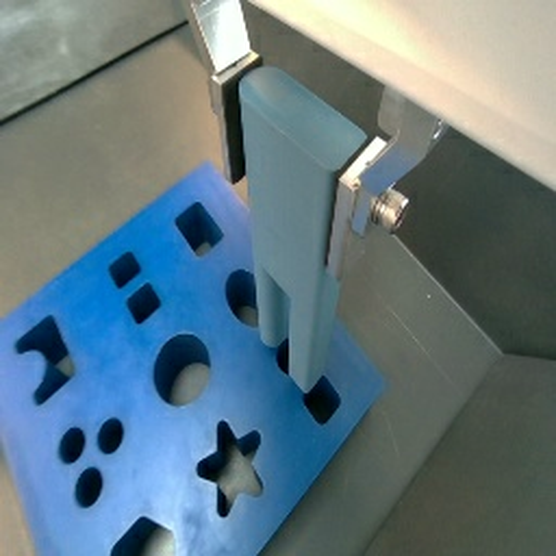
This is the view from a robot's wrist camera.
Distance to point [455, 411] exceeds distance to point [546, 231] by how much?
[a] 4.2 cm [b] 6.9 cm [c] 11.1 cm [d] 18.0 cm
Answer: [a]
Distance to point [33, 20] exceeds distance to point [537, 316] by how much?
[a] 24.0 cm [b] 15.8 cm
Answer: [b]
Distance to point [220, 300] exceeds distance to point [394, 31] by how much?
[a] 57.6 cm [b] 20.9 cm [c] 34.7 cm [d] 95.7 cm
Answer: [b]
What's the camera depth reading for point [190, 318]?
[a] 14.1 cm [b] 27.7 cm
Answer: [b]
